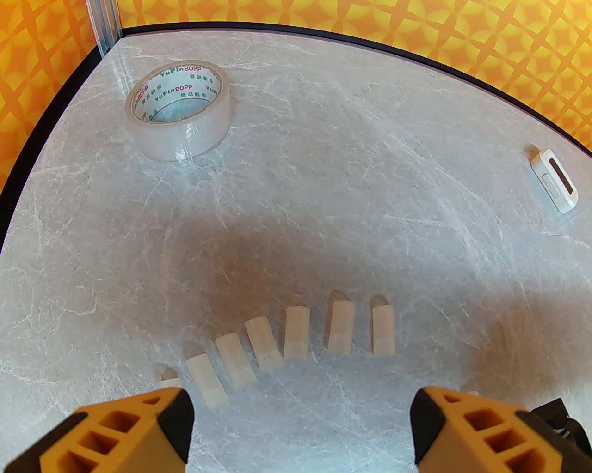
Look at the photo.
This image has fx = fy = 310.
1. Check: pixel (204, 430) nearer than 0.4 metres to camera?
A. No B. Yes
B.
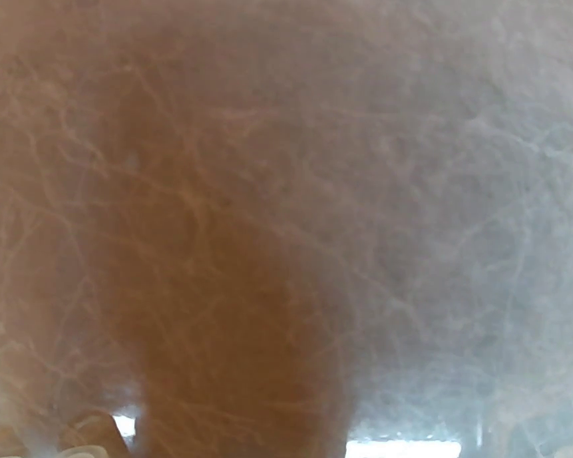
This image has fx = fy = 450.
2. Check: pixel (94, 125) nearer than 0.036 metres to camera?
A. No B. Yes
A.
